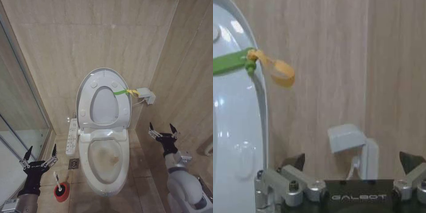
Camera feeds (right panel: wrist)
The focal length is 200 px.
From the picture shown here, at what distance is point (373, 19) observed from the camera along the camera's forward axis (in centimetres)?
68.7

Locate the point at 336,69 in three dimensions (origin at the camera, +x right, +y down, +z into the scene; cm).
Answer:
(6.4, -9.7, 68.8)

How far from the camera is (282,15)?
2.244 ft

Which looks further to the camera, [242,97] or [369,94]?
[369,94]

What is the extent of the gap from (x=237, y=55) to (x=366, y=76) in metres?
0.437

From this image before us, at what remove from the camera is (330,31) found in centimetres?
68.9

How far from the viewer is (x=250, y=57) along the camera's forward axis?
1.269ft

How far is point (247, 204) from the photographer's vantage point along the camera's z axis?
1.030 feet

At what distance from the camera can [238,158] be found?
33.7 cm

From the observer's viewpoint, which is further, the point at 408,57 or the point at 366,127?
the point at 366,127

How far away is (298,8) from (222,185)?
0.504 metres

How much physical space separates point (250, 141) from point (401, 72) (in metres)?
0.371

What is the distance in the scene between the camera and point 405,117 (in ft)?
1.528

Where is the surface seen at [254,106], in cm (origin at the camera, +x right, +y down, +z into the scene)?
(-11.5, 0.0, 37.4)

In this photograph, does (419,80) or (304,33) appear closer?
(419,80)

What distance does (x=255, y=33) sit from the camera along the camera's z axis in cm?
68.1

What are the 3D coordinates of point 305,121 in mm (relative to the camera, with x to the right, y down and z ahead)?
(-44, 38, 684)

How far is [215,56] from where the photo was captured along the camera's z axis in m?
0.399

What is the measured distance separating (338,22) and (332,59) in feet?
0.329

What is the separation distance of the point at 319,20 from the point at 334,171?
15.61 inches

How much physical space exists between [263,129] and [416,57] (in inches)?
13.27
